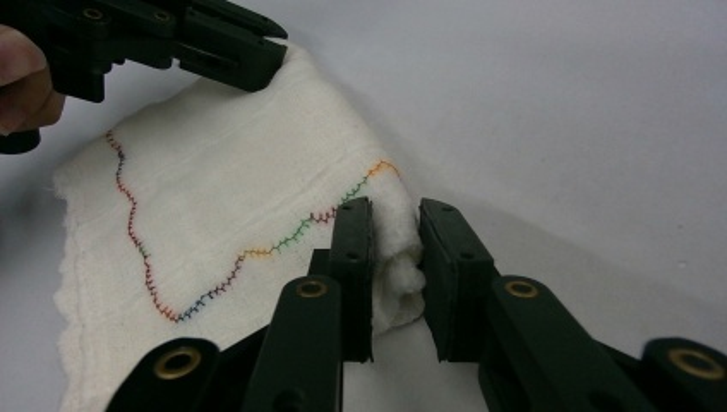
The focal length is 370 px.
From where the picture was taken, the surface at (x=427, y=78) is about 14.9 centimeters away.
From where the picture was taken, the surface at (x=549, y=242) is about 10.4 centimeters away.
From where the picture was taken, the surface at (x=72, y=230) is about 16.5 centimeters away.
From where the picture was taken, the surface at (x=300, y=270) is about 9.8 centimeters away.
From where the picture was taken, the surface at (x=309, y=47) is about 18.7 centimeters away.
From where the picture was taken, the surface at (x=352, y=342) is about 7.0 centimeters away.
